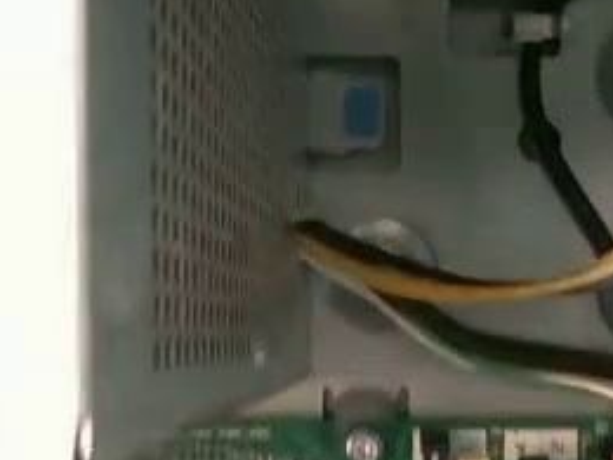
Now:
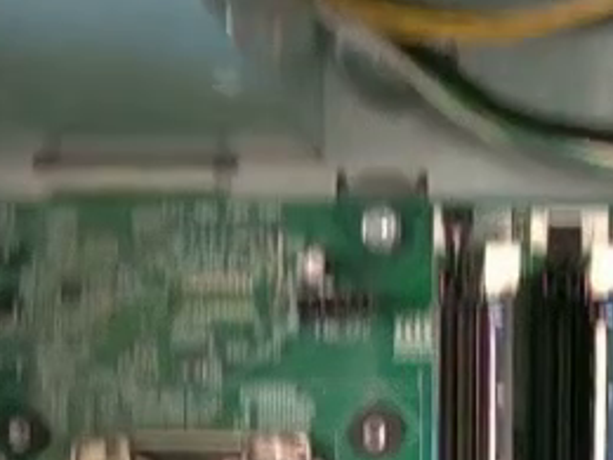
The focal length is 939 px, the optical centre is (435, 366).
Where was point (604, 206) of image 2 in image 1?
[573, 423]
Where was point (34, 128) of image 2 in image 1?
hidden
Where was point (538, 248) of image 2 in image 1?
out of view
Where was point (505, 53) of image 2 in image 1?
[481, 275]
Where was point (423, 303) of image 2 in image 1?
out of view
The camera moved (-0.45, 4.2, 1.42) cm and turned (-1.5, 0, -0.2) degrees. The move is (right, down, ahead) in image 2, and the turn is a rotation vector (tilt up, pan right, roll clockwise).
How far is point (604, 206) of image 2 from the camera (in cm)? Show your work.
In image 1: (573, 423)
Lens distortion: small
Corrected for the turn = (573, 423) rotated by (1.5, 0, 0.2) degrees = (573, 399)
Shift in y = 399 − 206 = 193 px
Pixels from centre = 399 − 366 = 33 px
Depth = (focal length × move down − pixels from centre × move ahead) / shift = (939 × 4.2 − 33 × 1.42) / 193 = (3943.8 − 46.86) / 193 = 3896.94 / 193 = 20.2 cm
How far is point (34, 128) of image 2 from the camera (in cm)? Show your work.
In image 1: hidden, so can't triangulate
Depth ≈ 16.8 cm
